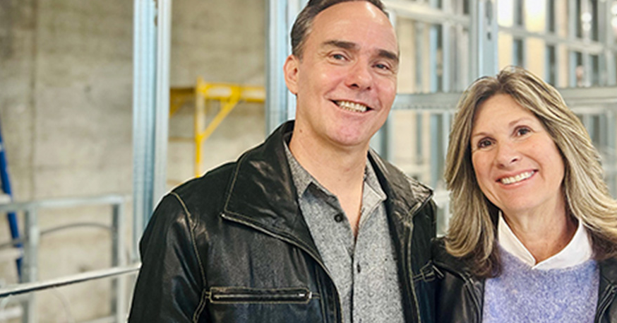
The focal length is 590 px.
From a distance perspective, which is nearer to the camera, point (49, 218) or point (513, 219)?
point (513, 219)

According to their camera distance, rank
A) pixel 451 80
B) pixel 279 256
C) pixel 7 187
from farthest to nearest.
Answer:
pixel 451 80 > pixel 7 187 > pixel 279 256

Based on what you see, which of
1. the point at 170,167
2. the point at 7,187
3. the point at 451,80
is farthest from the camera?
the point at 170,167

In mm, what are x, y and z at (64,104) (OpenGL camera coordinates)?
(-2248, 526, -5578)

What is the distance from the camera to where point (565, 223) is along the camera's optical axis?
1.43 m

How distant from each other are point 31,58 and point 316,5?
15.0ft

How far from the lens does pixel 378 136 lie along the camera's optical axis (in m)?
3.12

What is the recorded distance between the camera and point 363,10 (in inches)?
58.6

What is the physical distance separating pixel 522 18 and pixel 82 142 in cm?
425

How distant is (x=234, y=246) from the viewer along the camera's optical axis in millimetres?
1332

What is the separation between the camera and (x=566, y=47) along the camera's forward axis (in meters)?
6.27

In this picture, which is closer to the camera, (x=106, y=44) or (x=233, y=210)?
(x=233, y=210)

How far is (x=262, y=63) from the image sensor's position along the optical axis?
22.8 feet

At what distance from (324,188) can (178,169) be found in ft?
17.1

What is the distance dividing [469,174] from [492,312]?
37 cm

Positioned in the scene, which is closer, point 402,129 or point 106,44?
point 106,44

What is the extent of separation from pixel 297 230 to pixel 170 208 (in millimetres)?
293

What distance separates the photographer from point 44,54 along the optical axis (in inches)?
214

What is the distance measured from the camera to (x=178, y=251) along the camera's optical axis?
131 centimetres

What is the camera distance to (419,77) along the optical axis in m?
5.13

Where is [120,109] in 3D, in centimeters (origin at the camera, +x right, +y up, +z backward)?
(-186, 51, -596)

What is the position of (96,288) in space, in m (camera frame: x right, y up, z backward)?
(-2.07, -1.25, -5.83)

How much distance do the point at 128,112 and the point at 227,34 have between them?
4.93 ft
